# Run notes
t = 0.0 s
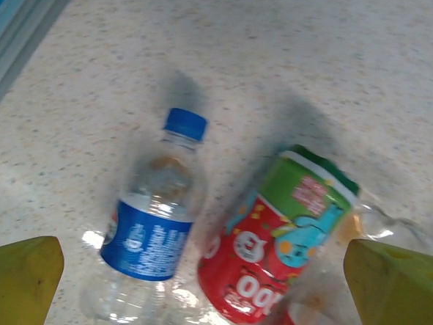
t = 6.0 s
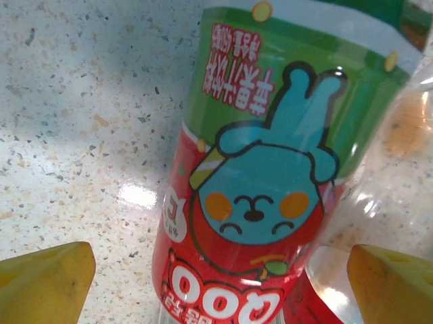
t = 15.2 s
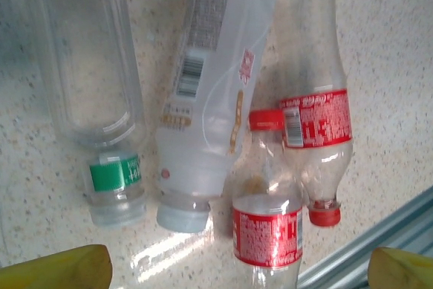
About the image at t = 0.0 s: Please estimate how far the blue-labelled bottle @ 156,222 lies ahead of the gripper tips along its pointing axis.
~7.1 centimetres
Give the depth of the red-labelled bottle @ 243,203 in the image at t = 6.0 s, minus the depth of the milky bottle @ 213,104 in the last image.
-12.6 centimetres
